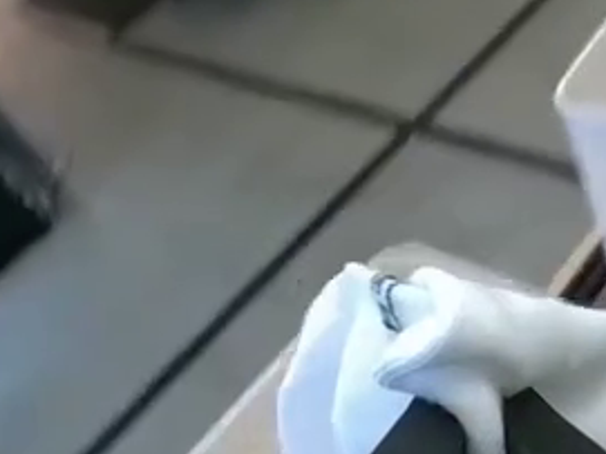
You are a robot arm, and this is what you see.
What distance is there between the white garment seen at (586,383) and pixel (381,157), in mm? 2215 mm
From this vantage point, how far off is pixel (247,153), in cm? 263.7 cm
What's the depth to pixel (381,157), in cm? 229.4 cm
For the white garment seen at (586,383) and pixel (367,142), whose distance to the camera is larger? pixel (367,142)
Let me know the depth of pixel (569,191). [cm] 183.7 cm
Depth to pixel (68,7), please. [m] 4.358 m
